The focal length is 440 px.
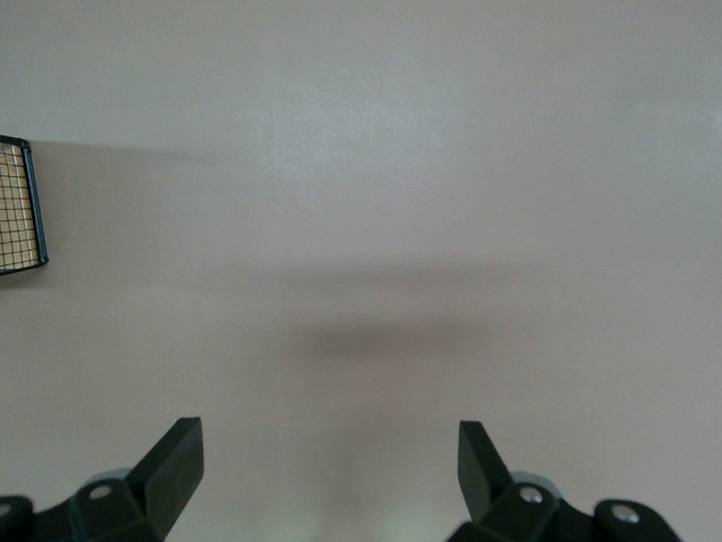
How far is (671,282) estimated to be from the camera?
56.6 centimetres

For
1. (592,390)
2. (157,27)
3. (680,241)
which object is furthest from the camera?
(592,390)

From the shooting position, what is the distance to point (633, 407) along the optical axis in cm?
59.8

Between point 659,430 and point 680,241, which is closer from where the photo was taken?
point 680,241

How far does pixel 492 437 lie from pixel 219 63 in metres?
0.601

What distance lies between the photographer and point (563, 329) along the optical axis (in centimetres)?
57.8

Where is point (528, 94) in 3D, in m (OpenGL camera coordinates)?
(0.198, 0.215, -0.523)

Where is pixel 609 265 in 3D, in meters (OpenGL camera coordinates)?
(0.318, 0.009, -0.562)

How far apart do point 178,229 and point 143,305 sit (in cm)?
11.3

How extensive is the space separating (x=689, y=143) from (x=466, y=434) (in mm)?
566

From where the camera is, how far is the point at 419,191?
0.545m

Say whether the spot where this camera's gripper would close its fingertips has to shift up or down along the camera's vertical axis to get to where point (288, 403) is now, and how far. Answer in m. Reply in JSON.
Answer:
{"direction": "down", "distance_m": 0.119}

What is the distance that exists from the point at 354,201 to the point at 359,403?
27.3cm

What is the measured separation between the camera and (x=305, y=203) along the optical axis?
0.547m

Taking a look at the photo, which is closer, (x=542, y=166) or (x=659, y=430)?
(x=542, y=166)

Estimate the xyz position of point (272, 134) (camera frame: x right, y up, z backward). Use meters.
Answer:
(-0.112, 0.168, -0.532)

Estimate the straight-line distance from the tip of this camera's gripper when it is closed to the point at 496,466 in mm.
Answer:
67

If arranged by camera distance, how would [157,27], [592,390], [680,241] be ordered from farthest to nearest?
[592,390], [680,241], [157,27]

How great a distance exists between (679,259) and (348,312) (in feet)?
1.429

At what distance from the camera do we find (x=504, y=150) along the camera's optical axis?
1.756 ft

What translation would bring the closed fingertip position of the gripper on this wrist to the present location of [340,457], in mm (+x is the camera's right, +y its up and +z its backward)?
(-23, -201, -449)

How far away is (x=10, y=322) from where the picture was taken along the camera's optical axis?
57.7 cm

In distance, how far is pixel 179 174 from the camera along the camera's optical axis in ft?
1.775

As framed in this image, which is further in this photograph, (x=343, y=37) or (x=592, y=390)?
(x=592, y=390)

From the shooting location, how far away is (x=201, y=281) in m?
0.566

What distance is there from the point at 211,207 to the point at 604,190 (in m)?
0.494

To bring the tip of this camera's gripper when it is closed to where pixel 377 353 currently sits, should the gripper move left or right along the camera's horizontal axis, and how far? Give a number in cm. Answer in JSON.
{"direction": "right", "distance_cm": 2.9}
